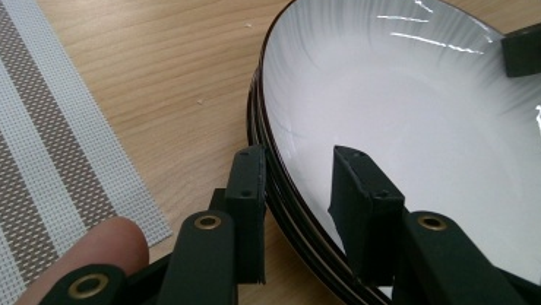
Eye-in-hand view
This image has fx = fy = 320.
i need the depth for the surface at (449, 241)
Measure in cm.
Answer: Approx. 6.2 centimetres
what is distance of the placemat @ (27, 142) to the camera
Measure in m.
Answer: Approx. 0.130 metres
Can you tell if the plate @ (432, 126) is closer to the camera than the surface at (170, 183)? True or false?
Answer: False
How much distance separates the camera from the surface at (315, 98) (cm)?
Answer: Approx. 16.8 centimetres
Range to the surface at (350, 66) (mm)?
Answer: Approx. 184 millimetres
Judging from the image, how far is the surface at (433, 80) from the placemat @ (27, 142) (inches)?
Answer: Approx. 8.5 inches
